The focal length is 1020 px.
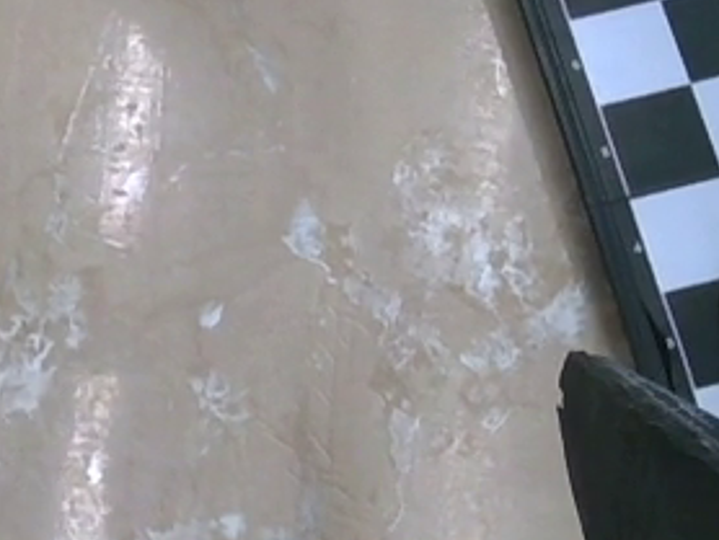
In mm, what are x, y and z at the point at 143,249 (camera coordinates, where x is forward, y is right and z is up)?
(385, -83, 8)

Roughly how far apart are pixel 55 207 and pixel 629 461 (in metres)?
0.307

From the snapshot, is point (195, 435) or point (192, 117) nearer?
point (195, 435)

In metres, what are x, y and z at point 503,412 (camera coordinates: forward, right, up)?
(0.377, 0.051, -0.052)

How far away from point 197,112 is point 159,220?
0.153 feet

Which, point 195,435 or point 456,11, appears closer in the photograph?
point 195,435

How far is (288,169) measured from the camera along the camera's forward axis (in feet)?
1.295

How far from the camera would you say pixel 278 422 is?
0.373 m

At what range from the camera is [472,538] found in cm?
36.7

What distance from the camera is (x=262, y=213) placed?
0.390m

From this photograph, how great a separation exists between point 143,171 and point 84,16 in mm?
72

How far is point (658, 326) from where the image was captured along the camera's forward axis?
365 mm

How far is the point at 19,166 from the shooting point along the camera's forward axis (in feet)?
1.282

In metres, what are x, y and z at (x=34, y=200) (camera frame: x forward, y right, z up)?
(0.388, -0.127, 0.027)

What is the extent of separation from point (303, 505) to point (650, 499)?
0.859ft

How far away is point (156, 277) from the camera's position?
0.383m

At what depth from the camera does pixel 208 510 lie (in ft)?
1.198

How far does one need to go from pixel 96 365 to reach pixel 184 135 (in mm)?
96

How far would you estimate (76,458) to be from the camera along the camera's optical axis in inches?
14.45

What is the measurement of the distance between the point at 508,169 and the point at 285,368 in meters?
0.115
